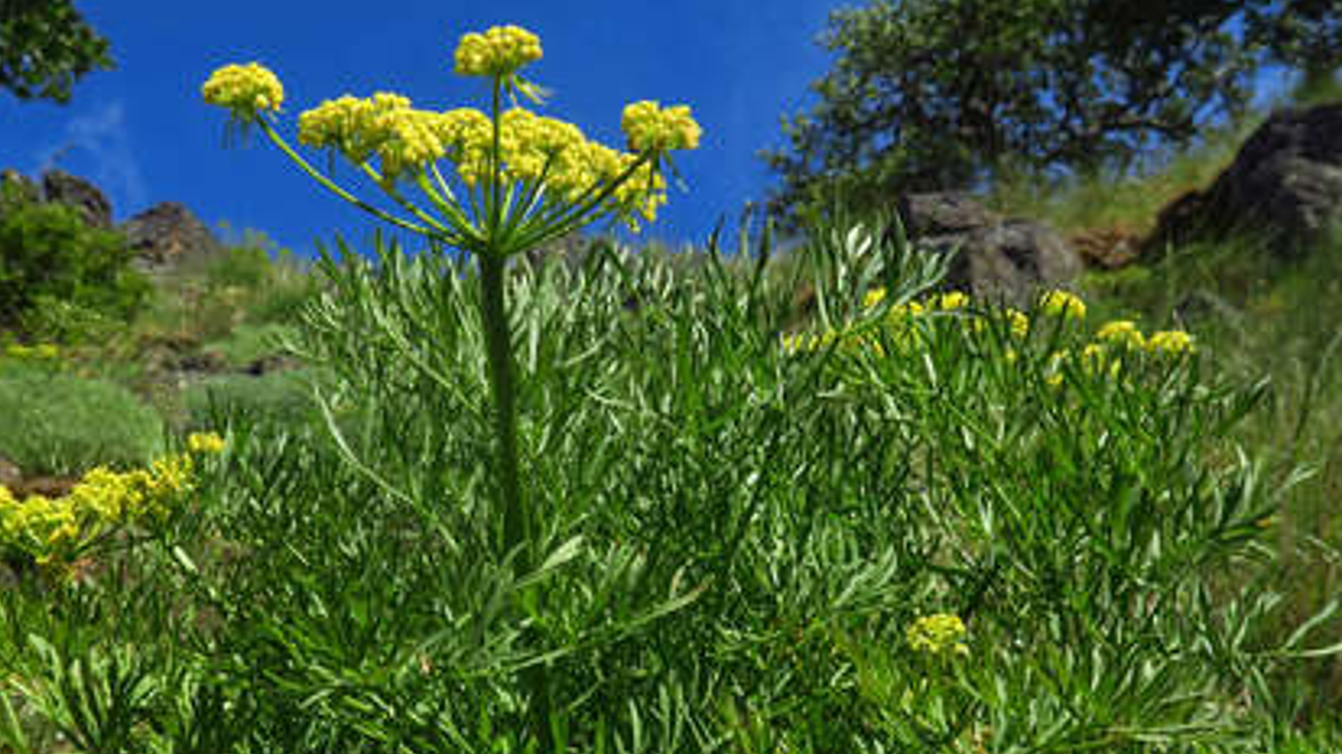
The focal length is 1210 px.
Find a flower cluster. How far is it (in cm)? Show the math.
Pixel: (479, 138)
Opposite edges: (206, 92), (693, 144)
Apparent size = √((693 - 206)² + (144 - 92)²) = 490 px
True size ≈ 15.0 cm
Distance = focal length × true size / apparent size = 1210 × 15.0 / 490 = 37.0 cm
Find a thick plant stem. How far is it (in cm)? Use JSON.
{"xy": [511, 495], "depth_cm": 36.9}
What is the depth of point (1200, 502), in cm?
39.6
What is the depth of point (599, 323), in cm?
46.6
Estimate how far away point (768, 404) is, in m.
0.410
